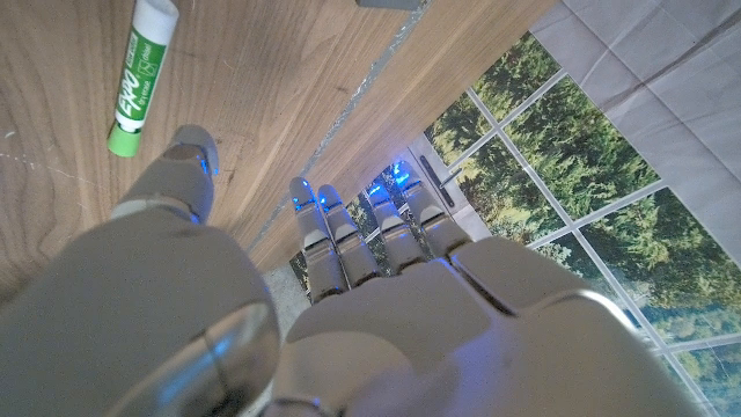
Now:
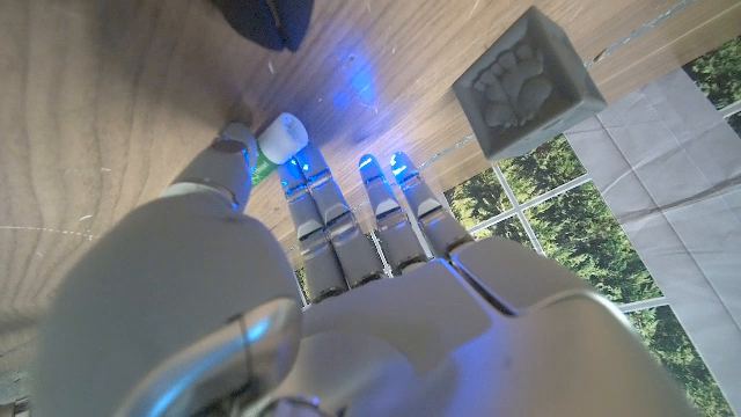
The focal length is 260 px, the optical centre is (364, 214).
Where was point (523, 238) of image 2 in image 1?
[507, 156]
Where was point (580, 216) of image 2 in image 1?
[561, 116]
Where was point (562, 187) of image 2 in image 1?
[538, 91]
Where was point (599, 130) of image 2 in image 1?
[568, 17]
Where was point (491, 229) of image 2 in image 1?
[474, 157]
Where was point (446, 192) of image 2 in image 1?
[426, 132]
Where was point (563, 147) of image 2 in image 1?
[533, 48]
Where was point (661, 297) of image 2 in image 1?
[658, 180]
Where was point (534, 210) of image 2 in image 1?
[514, 124]
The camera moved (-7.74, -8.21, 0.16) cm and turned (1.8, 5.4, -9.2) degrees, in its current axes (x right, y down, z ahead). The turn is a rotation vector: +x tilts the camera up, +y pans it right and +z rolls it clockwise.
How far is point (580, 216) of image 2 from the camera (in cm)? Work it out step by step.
In image 1: (561, 116)
Lens distortion: small, but non-square pixels can throw off triangulation
Depth by eye ~ 43.7 cm
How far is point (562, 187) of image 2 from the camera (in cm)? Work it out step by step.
In image 1: (538, 91)
Lens distortion: small, but non-square pixels can throw off triangulation
Depth by eye ~ 44.9 cm
